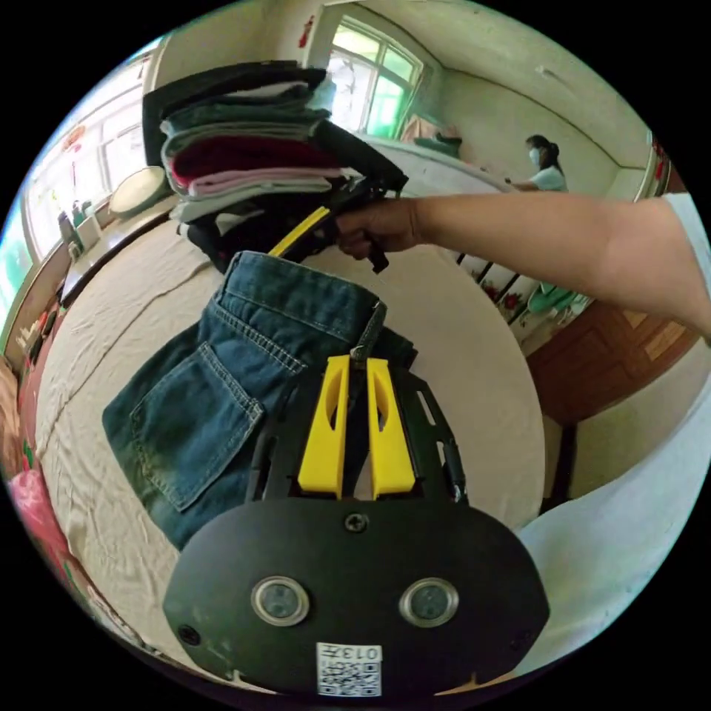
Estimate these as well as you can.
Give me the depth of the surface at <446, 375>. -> 286 mm.
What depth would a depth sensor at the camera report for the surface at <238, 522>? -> That's 41 mm.
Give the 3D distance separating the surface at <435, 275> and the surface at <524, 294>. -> It's about 617 mm.
